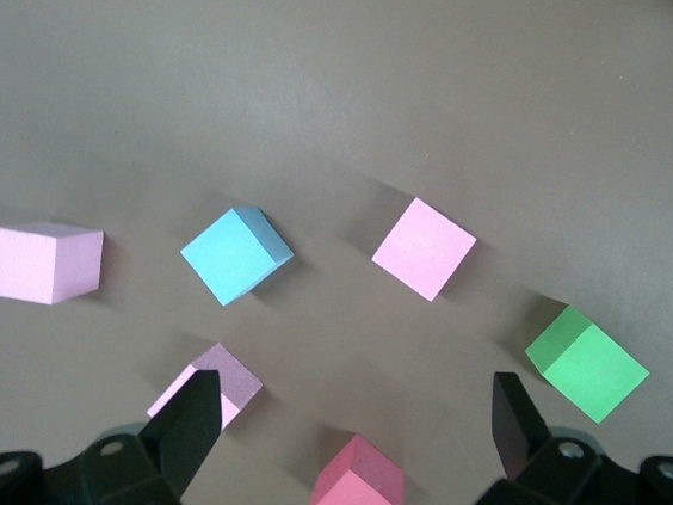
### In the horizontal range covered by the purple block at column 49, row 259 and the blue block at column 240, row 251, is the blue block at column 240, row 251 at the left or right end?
Right

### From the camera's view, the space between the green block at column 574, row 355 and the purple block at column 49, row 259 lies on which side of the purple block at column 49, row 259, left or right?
Right

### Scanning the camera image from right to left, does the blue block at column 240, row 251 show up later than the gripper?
Yes

